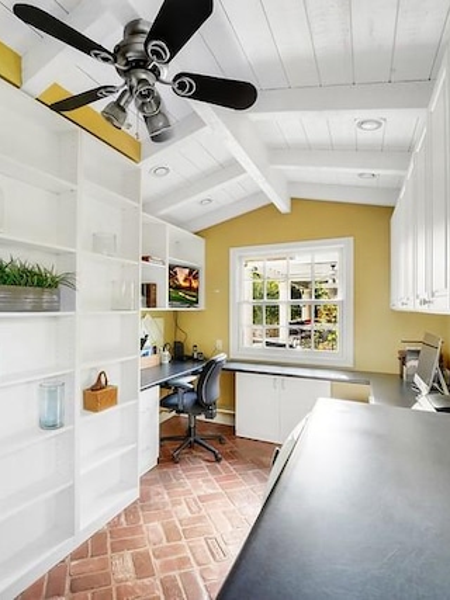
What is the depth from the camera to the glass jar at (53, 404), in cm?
208.4
